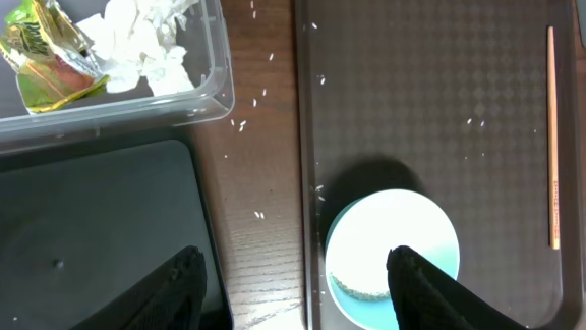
Query: In this image, how far are the gripper's fingertips from the black tray seen at [421, 36]? Give it in centimeters.
Result: 30.8
Query: What two moves in the plane normal to the approach direction would put the TCP in line with the snack wrapper seen at [42, 45]? Give it in centimeters. Count right and up as positive.
Result: -18.9, +3.3
Query: How far apart are the fingertips and the chopstick? Give it in centimeters.
Result: 39.0
